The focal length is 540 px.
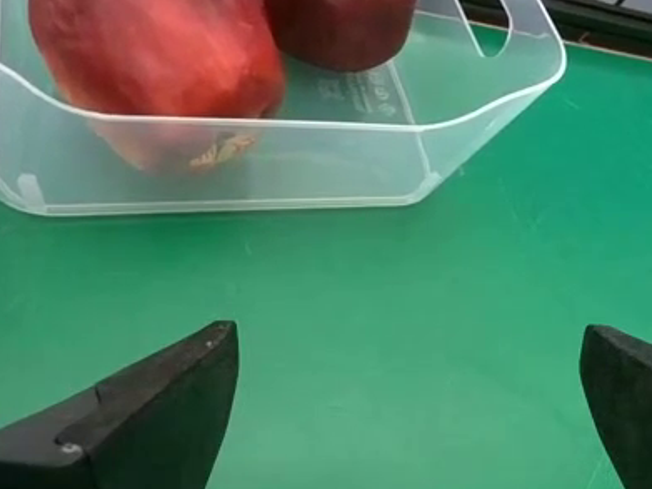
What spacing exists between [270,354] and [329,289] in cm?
3.5

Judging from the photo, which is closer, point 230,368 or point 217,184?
point 230,368

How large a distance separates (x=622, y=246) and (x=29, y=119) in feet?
0.864

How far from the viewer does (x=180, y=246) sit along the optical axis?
0.647ft

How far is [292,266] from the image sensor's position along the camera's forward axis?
20.7cm

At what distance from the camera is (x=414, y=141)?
0.187 meters

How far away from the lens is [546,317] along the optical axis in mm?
232

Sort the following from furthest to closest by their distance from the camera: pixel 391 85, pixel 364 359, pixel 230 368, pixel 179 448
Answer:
1. pixel 391 85
2. pixel 364 359
3. pixel 230 368
4. pixel 179 448

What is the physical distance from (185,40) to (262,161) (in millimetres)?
43

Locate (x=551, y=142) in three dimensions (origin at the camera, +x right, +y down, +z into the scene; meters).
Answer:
(0.123, -0.055, 0.290)

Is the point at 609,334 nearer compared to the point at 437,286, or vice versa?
the point at 609,334

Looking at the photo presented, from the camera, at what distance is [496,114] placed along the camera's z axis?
0.597 feet

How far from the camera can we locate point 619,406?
8.6 centimetres

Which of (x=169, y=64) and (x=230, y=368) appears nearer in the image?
(x=230, y=368)

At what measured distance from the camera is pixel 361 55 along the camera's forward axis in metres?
0.234

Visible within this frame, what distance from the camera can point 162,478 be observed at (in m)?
0.080

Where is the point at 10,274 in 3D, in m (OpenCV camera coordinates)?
(-0.101, 0.010, 0.175)

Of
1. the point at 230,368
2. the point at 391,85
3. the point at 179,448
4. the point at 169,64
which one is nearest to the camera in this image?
the point at 179,448

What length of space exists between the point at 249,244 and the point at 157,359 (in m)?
0.118

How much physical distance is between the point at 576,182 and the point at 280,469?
0.212m

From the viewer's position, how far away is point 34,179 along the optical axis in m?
0.168

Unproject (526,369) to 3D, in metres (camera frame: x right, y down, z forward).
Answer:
(0.082, 0.051, 0.216)

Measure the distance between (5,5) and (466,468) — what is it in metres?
0.256
